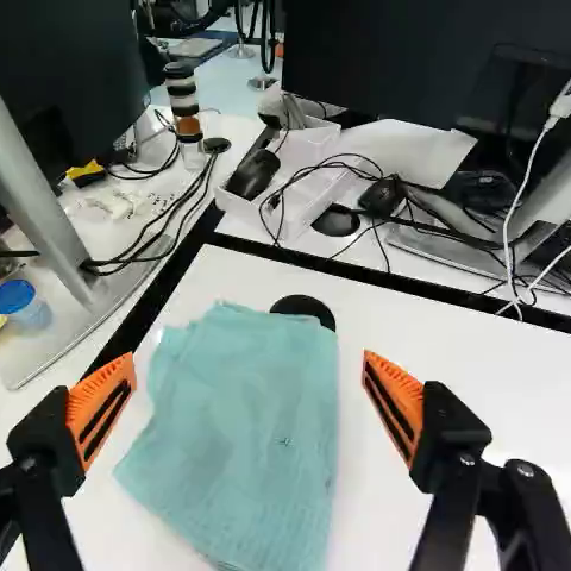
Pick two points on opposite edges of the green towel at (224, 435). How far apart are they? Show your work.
Actual span ≈ 18.1 cm
Edge pixels: (148, 426), (335, 450)
Span in pixels = √((335 - 148)² + (450 - 426)²) = 189 px
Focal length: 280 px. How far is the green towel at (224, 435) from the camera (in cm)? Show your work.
Depth = focal length · actual span / span in pixels = 280 · 18.1 / 189 = 26.8 cm
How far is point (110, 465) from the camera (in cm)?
26.7
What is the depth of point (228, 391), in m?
0.295
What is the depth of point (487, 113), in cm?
36.3
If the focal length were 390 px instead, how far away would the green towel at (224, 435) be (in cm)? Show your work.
Depth = focal length · actual span / span in pixels = 390 · 18.1 / 189 = 37.3 cm
